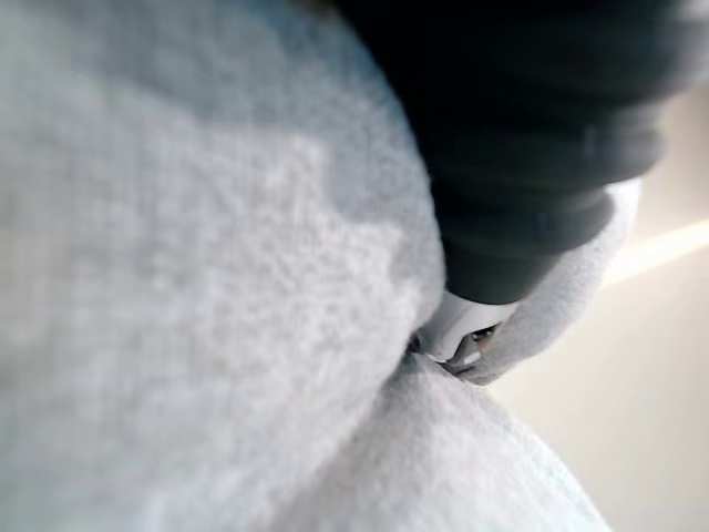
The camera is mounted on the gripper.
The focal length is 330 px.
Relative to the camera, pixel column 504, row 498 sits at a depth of 8 cm.
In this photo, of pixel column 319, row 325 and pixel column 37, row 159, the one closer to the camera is pixel column 37, row 159.
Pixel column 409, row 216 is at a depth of 7 cm.
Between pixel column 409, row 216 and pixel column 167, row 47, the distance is 5 cm.
